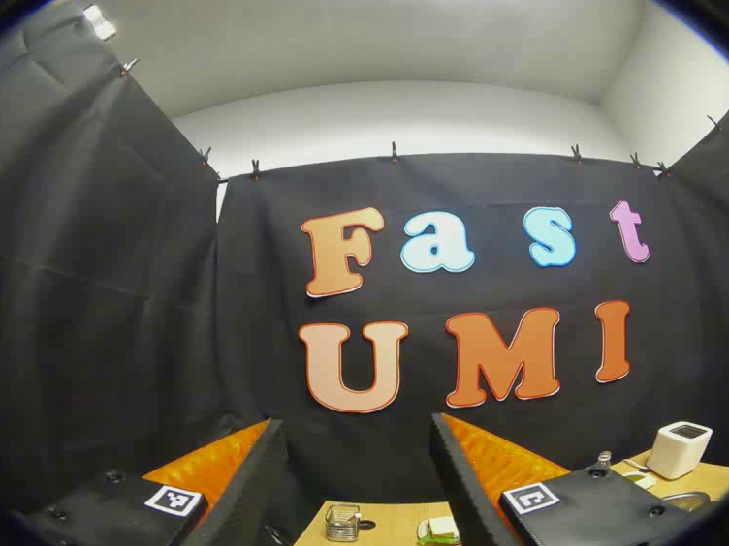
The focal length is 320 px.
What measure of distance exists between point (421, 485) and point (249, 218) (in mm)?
1188

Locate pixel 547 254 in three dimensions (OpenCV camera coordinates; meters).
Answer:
(0.592, -0.074, 0.879)

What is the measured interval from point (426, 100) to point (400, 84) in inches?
13.01

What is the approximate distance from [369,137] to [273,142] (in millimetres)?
750

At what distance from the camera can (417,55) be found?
1910 mm

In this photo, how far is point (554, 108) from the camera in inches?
80.78

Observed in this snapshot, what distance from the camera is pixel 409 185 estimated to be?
1.084 meters

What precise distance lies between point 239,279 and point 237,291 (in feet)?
0.165

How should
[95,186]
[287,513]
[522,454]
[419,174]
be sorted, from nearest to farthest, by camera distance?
1. [522,454]
2. [95,186]
3. [287,513]
4. [419,174]

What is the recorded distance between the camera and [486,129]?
2008mm

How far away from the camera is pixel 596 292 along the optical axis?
0.798 m

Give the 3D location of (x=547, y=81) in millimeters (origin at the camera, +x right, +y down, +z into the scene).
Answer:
(1719, -2028, 1962)

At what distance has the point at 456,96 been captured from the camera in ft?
7.093

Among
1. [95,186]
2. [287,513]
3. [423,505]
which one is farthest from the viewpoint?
[287,513]

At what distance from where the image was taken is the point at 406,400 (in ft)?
2.585

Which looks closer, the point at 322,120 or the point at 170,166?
the point at 170,166

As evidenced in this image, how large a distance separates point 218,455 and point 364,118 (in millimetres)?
2514

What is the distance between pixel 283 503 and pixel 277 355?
568 mm

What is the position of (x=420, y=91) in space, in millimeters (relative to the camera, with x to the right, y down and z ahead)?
(495, -1770, 2208)

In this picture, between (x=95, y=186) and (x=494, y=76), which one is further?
(x=494, y=76)

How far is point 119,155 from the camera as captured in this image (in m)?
0.534

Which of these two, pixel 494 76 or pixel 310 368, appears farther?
pixel 494 76

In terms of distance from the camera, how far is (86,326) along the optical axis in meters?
0.410
